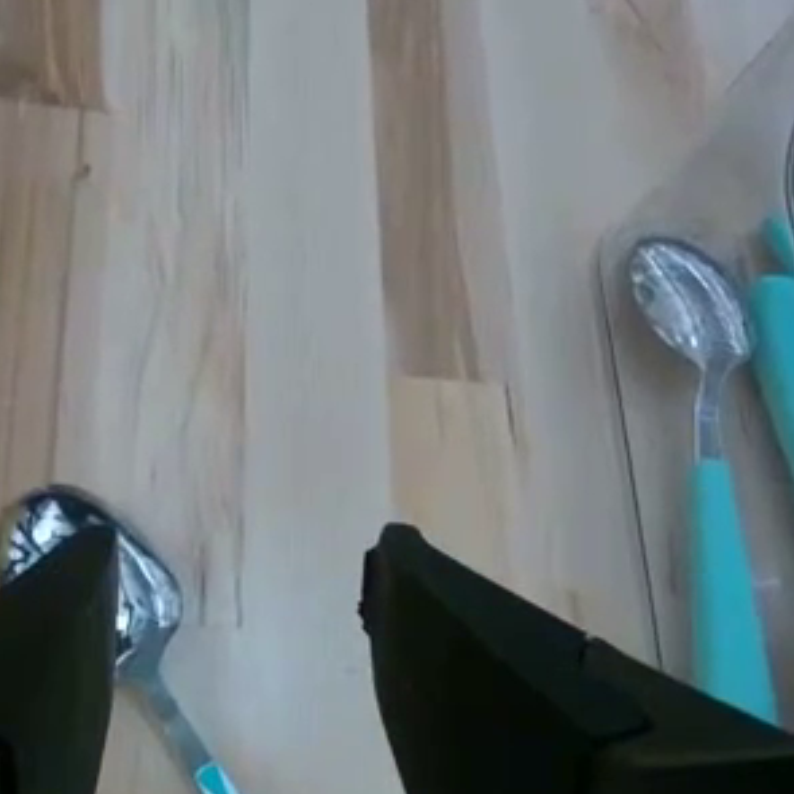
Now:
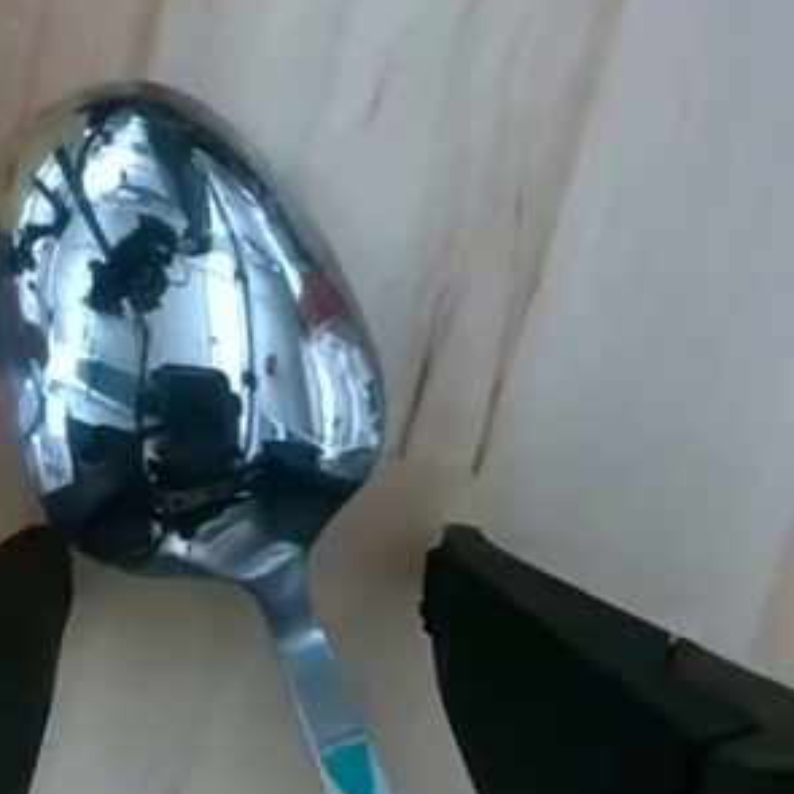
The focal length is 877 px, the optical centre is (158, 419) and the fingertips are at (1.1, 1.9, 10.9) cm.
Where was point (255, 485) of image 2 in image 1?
[131, 634]
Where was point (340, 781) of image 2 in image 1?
[209, 788]
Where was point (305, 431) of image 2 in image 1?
[148, 609]
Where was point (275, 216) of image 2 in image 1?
[120, 528]
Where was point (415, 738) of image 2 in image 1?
[242, 762]
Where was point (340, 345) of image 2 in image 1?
[157, 573]
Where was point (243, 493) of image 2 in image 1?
[127, 638]
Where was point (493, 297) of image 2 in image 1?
[226, 542]
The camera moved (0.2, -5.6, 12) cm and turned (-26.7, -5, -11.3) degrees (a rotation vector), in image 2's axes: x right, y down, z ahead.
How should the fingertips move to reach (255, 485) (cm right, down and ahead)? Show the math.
Match in image 1: (131, 634)
Lens distortion: small
With the camera's turn undone = (131, 634) rotated by (26.7, 5, 11.3) degrees = (208, 218)
Shift in y = 218 − 485 = -267 px
Pixels from centre = 218 − 419 = -201 px
Depth = (focal length × move down − pixels from centre × move ahead) ÷ shift = (877 × (-5.6) − (-201) × 12) ÷ (-267) = (-4911.2 − (-2412)) ÷ (-267) = -2499.2 ÷ (-267) = 9.4 cm
Right of the camera = (x − centre x) × depth ÷ focal length = (255 − 158) × 9.4 ÷ 877 = 1.0 cm
Down from the camera = (y − centre y) × depth ÷ focal length = (485 − 419) × 9.4 ÷ 877 = 0.7 cm
From the fingertips = (right, down, depth) − fingertips = (1.0, 0.7, 9.4) − (1.1, 1.9, 10.9) = (-0.1, -1.2, -1.5) cm
Between the fingers? maybe
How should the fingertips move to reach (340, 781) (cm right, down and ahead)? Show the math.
Match in image 1: (209, 788)
Lens distortion: small
With the camera's turn undone = (209, 788) rotated by (26.7, 5, 11.3) degrees = (251, 373)
Shift in y = 373 − 781 = -408 px
Pixels from centre = 373 − 419 = -46 px
Depth = (focal length × move down − pixels from centre × move ahead) ÷ shift = (877 × (-5.6) − (-46) × 12) ÷ (-408) = (-4911.2 − (-552)) ÷ (-408) = -4359.2 ÷ (-408) = 10.7 cm
Right of the camera = (x − centre x) × depth ÷ focal length = (340 − 158) × 10.7 ÷ 877 = 2.2 cm
Down from the camera = (y − centre y) × depth ÷ focal length = (781 − 419) × 10.7 ÷ 877 = 4.4 cm
From the fingertips = (right, down, depth) − fingertips = (2.2, 4.4, 10.7) − (1.1, 1.9, 10.9) = (1.1, 2.5, -0.2) cm
Between the fingers? no
